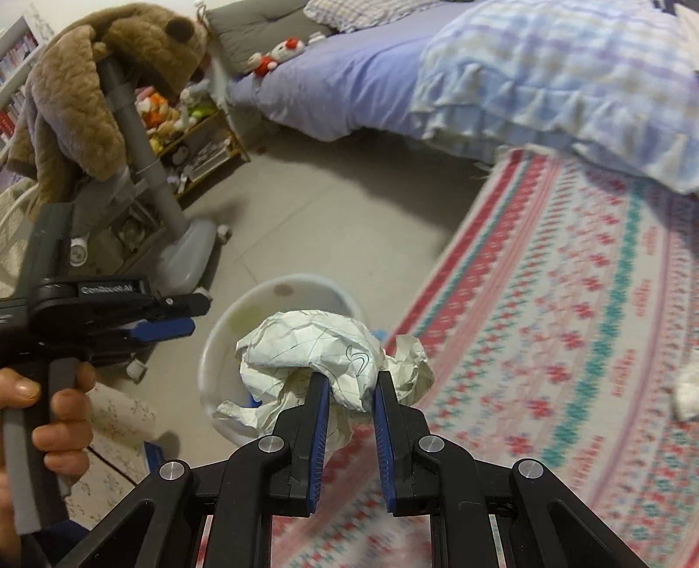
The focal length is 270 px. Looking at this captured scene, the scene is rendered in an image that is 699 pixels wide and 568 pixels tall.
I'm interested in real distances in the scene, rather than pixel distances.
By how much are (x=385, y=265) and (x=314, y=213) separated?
1.223 feet

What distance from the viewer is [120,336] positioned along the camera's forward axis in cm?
20.8

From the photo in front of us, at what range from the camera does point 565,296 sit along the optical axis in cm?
18.8

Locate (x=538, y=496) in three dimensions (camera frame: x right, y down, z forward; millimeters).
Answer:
(45, 48, 48)

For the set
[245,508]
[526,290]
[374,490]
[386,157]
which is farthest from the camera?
[386,157]

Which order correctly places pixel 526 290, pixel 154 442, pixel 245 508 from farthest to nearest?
1. pixel 154 442
2. pixel 526 290
3. pixel 245 508

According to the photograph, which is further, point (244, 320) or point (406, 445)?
point (244, 320)

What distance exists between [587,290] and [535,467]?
19.3 centimetres

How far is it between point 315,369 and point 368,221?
76.4 cm

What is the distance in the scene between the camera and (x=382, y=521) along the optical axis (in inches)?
5.69

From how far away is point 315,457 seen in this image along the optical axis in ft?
0.240

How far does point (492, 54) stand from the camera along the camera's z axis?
0.919ft

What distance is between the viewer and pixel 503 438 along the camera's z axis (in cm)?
15.2

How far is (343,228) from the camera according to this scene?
86.0 cm

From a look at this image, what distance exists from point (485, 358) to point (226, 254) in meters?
0.983

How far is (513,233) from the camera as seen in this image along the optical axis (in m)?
0.242

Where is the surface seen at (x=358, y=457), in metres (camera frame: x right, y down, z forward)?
(0.006, 0.109, 0.177)

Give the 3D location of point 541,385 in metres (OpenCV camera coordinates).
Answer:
(0.126, 0.062, 0.161)

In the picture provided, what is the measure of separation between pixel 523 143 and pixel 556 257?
193mm

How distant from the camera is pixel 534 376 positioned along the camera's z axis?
0.546ft

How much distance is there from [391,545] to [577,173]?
38.8 centimetres

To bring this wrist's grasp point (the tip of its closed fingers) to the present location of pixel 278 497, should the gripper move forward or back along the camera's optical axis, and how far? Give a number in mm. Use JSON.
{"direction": "back", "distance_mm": 70}

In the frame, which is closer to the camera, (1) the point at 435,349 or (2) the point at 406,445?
(2) the point at 406,445

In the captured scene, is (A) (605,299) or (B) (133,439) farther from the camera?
(B) (133,439)

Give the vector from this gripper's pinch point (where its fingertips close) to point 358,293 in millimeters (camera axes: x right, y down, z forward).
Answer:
(22, -30, 560)

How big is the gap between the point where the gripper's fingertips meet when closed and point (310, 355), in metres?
0.022

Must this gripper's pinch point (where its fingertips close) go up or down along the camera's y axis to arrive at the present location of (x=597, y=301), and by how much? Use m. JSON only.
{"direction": "up", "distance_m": 0.029}
